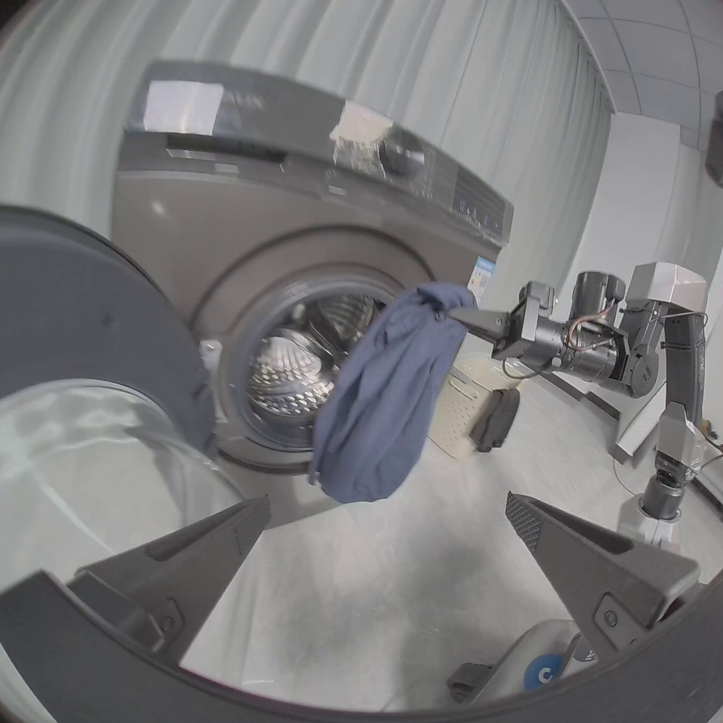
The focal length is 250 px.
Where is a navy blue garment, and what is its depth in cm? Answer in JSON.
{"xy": [371, 426], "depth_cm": 28.3}
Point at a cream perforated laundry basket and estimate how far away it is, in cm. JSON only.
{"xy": [468, 387], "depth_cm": 86.1}
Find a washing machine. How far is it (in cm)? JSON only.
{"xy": [277, 208], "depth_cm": 22.3}
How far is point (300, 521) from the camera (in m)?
0.599
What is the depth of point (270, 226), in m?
0.230
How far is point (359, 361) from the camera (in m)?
0.279
